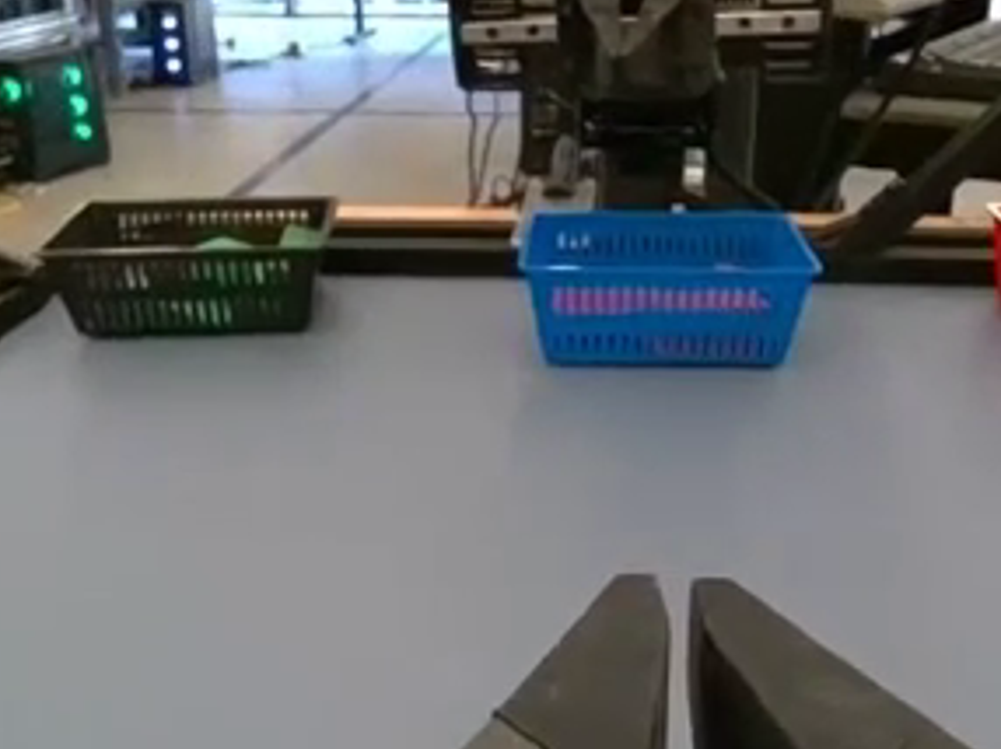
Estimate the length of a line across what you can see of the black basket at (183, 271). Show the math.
Physical size ≈ 14.2 cm
Edge pixels: (47, 267), (316, 267)
Apparent size = 316 − 47 = 269 px
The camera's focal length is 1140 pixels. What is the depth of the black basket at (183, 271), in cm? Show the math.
Distance = focal length × physical size / apparent size = 1140 × 14.2 / 269 = 60.2 cm
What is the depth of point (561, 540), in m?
0.440
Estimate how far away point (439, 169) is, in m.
4.274
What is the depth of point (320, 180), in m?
4.169
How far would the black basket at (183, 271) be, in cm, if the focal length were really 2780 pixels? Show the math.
Distance = focal length × physical size / apparent size = 2780 × 14.2 / 269 = 146.8 cm
